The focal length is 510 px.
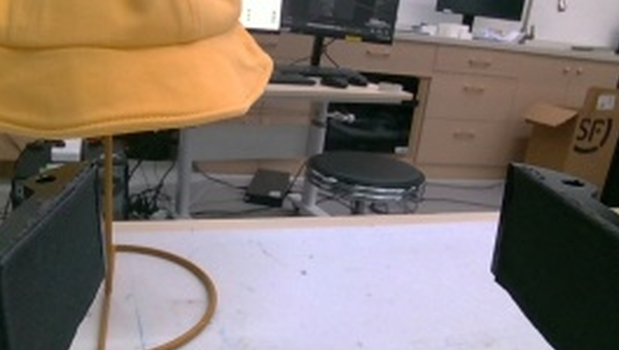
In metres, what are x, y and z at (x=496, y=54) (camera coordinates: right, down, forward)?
(1.074, -0.701, 3.073)

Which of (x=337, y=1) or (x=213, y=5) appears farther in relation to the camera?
(x=337, y=1)

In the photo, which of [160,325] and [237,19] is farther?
[160,325]

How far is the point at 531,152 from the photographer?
10.423ft

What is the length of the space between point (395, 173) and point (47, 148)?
1.08 m

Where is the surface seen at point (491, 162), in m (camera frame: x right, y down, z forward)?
(1.113, -0.081, 3.284)

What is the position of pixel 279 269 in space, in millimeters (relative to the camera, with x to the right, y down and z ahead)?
(-27, 82, 441)

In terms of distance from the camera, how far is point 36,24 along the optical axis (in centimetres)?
22.2

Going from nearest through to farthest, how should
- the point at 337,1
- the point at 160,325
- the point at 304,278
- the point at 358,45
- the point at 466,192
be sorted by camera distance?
the point at 160,325 < the point at 304,278 < the point at 337,1 < the point at 358,45 < the point at 466,192

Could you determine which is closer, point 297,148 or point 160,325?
point 160,325

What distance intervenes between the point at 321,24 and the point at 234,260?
1.69 meters

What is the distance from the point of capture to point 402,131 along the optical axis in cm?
308.8

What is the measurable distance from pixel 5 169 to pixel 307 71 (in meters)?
1.50

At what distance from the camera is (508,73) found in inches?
123.21

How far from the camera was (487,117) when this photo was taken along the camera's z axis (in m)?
3.18

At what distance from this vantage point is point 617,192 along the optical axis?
4.797 ft

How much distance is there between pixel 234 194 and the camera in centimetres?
247.3

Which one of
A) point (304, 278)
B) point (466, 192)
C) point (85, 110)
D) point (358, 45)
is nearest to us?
point (85, 110)

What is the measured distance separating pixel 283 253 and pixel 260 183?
2083 millimetres

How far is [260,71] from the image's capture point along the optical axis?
1.050 ft

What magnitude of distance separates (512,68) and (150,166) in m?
2.17

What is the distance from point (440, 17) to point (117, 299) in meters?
3.44

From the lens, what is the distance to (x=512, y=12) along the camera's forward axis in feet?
11.14
